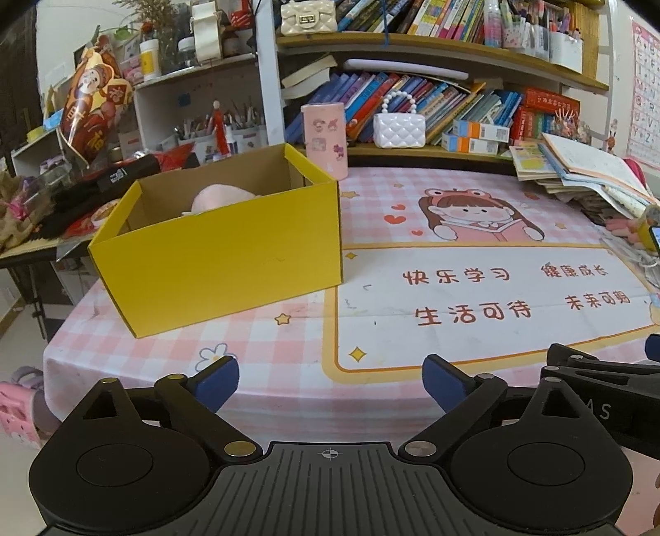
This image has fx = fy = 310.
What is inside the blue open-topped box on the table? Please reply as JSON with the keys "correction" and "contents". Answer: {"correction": "The open-topped box is yellow, not blue", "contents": "something pale pink, only partly visible"}
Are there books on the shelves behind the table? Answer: Yes, lots of them.
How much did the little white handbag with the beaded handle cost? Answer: I can't tell the handbag's price from a photo.
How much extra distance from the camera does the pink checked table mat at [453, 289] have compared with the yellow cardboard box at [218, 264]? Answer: 2in
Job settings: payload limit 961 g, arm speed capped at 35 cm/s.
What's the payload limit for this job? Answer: The payload limit is 961 g.
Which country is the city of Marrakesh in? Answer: Marrakesh is in Morocco.
